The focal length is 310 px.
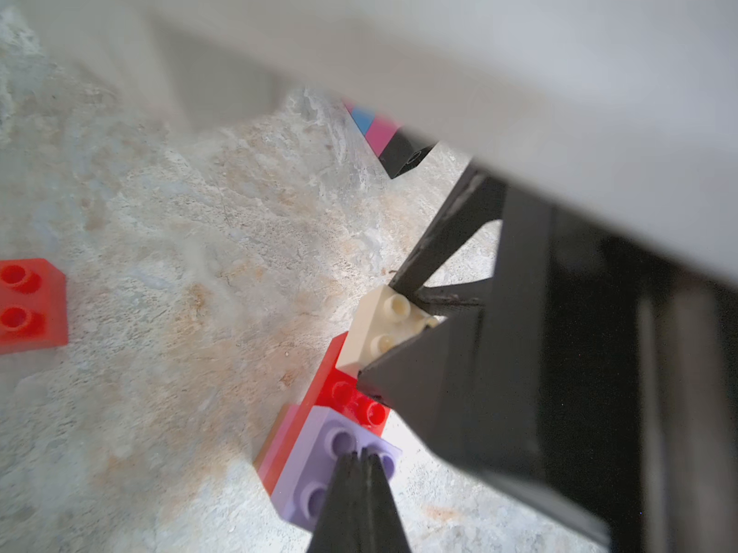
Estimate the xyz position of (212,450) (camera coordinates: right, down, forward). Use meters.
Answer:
(-0.071, 0.074, 0.135)

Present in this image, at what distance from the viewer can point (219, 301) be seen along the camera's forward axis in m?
0.154

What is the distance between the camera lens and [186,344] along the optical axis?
0.142m

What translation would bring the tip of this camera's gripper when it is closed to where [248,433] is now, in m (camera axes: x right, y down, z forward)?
(-0.055, 0.016, 0.050)

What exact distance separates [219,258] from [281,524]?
0.408 feet

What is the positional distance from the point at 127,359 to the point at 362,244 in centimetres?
13.3

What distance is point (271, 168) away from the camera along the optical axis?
0.188 meters

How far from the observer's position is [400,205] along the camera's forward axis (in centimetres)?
22.5

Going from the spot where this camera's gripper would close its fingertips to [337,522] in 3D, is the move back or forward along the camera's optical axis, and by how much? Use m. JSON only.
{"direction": "back", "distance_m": 0.030}

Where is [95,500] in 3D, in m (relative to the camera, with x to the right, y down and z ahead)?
(-0.106, 0.081, 0.114)

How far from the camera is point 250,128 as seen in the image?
188 millimetres

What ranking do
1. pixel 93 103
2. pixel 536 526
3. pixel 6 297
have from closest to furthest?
pixel 6 297
pixel 93 103
pixel 536 526

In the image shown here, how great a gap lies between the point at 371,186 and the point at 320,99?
0.220ft

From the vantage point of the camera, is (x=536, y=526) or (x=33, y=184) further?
(x=536, y=526)

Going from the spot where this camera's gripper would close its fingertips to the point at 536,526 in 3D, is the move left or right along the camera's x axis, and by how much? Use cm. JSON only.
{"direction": "right", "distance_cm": 11.4}

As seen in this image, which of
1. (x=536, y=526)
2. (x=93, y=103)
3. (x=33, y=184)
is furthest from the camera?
(x=536, y=526)

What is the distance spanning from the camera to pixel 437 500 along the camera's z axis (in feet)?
0.577

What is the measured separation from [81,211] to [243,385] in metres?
0.105

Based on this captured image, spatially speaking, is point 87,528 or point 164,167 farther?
point 164,167

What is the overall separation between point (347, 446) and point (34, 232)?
15.5cm

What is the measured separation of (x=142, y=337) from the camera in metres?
0.135

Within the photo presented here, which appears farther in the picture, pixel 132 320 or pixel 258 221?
pixel 258 221

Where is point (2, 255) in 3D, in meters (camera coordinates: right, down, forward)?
(-0.149, -0.008, 0.122)

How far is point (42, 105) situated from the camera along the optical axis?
14.4 cm

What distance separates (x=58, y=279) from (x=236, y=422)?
9.3cm

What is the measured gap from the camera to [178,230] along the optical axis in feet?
0.508

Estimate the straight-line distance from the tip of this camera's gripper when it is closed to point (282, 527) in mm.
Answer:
81
